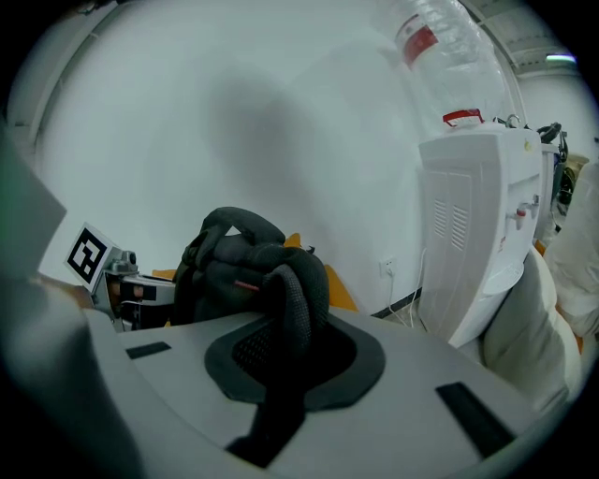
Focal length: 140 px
pixel x=421, y=246 observed depth	20.7 inches
pixel x=364, y=167 z-depth	15.8 inches
pixel x=333, y=197 camera range	16.6 inches
pixel x=333, y=197 to pixel x=351, y=174 straight line	3.7 inches
pixel x=287, y=137 observed depth	13.9 inches
estimated depth of pixel x=377, y=223	18.4 inches
